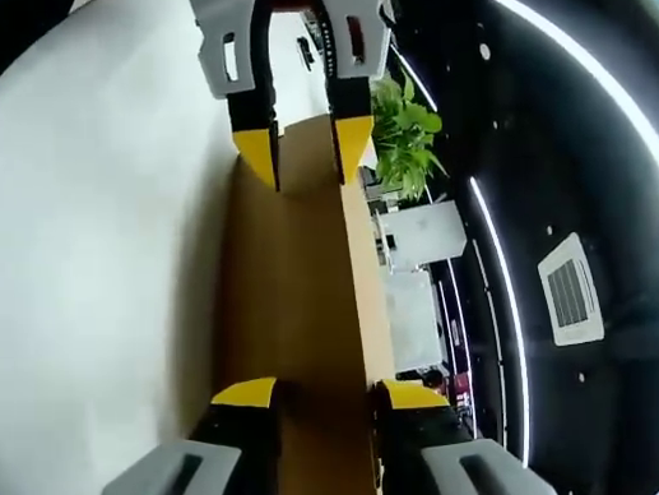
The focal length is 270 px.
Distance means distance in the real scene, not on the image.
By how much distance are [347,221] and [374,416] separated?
9.4cm

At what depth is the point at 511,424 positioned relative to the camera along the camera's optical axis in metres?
3.01

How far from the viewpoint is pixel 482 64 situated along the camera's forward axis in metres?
2.46

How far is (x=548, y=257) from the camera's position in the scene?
211.9 centimetres

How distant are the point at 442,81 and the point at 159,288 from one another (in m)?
4.94

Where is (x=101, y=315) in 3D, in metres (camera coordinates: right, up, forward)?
(-0.101, -0.029, 0.084)

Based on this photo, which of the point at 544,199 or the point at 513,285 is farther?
the point at 513,285

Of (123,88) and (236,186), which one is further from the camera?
(236,186)

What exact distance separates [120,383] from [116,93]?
0.16 m

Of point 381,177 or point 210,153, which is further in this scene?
point 381,177

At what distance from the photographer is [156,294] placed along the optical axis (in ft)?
0.39

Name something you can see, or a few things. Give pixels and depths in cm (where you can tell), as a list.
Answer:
- table (70, 244)
- lid (293, 282): 13.0 cm
- vent (567, 288)
- green plant (408, 142): 69.2 cm

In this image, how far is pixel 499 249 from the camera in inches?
138.20

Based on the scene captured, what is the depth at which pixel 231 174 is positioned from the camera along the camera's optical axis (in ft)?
0.73

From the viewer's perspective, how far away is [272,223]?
0.505ft

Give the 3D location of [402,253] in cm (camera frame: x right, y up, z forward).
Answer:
(145.5, -10.7, 524.6)

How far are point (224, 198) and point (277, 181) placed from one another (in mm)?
62

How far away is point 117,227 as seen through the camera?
0.339 ft
